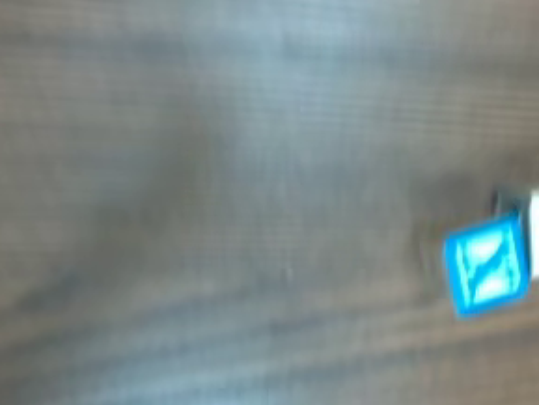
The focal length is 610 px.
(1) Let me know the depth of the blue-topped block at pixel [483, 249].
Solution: 22.9 cm.
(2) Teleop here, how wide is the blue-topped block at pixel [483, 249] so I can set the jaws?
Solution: 3.1 cm.
